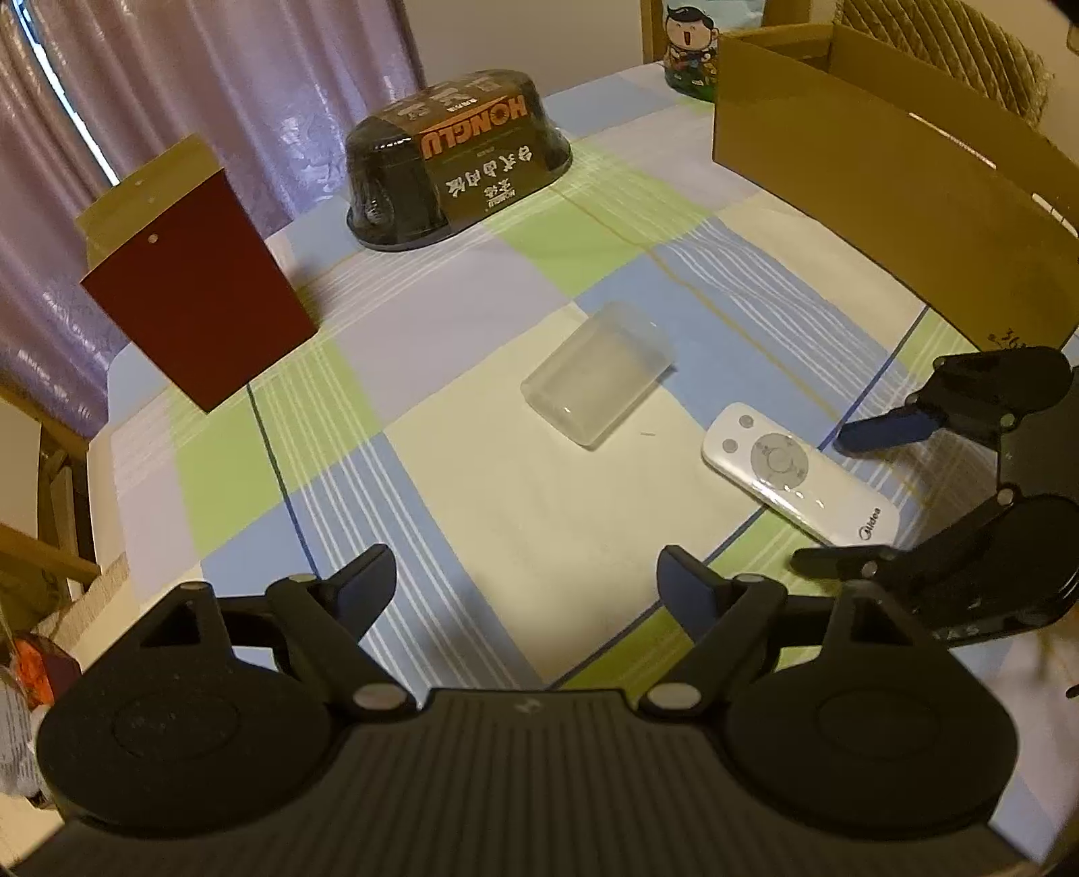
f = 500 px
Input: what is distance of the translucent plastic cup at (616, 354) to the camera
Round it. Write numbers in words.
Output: Ten inches.
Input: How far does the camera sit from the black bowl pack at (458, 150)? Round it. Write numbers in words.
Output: Thirteen inches.
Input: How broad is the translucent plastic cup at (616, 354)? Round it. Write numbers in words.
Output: Two inches.
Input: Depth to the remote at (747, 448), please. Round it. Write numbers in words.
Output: Nine inches.
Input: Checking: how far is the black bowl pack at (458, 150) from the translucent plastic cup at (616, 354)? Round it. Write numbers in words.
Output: Eight inches.
